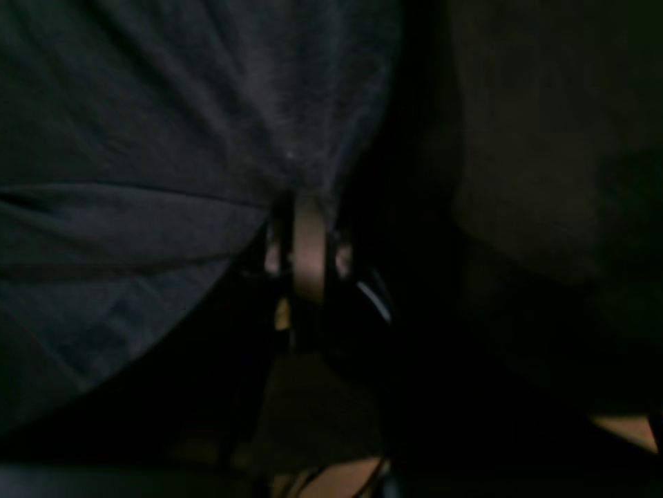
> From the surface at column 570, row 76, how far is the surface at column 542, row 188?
A string stretched from the surface at column 570, row 76 to the surface at column 542, row 188 would measure 2.8 cm.
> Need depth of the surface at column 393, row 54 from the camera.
The estimated depth of the surface at column 393, row 54 from the camera is 11.0 cm.
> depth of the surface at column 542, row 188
Relative to the camera, the surface at column 542, row 188 sits at a depth of 10.5 cm.
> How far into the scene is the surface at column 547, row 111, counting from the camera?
The surface at column 547, row 111 sits 9.9 cm from the camera.
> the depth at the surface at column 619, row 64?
The range from the camera to the surface at column 619, row 64 is 9.6 cm.
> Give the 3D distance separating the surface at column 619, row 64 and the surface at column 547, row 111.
A straight line from the surface at column 619, row 64 to the surface at column 547, row 111 would be 1.9 cm long.
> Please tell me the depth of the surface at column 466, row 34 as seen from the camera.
The z-distance from the camera to the surface at column 466, row 34 is 10.2 cm.
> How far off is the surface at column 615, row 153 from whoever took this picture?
From the lens, the surface at column 615, row 153 is about 9.7 cm away.
